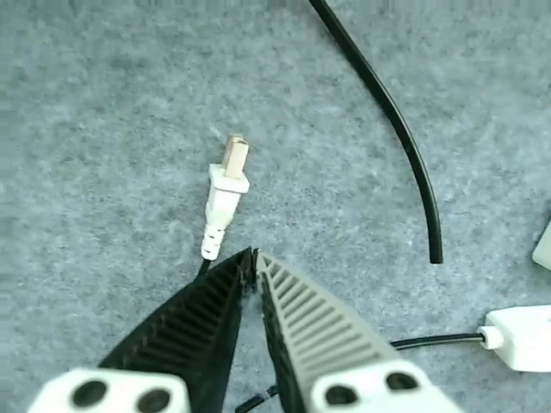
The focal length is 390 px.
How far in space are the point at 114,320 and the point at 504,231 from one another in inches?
7.54

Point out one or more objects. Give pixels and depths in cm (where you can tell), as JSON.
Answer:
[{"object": "white plug", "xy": [225, 184], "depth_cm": 15.0}, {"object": "loose black cable", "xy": [405, 146]}]

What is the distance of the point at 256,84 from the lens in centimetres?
16.1

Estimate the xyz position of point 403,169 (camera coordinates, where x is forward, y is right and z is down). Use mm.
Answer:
(177, 58, -17)

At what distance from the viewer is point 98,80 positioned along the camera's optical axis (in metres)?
0.154

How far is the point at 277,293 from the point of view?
11.0 cm

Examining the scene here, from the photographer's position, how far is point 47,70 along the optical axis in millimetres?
151

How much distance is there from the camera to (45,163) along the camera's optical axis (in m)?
0.160

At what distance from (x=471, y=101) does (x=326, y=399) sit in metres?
0.151

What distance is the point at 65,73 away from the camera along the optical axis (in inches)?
6.00

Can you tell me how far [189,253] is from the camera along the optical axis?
0.177 m

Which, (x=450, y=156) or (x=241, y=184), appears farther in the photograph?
(x=450, y=156)

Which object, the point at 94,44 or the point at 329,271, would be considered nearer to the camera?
the point at 94,44

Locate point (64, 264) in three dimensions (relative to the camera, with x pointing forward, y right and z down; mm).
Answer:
(173, -94, 25)

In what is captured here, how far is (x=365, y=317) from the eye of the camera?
19.6cm

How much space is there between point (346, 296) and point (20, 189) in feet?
0.502

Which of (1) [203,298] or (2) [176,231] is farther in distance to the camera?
(2) [176,231]

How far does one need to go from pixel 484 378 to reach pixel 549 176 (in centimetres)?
11.3
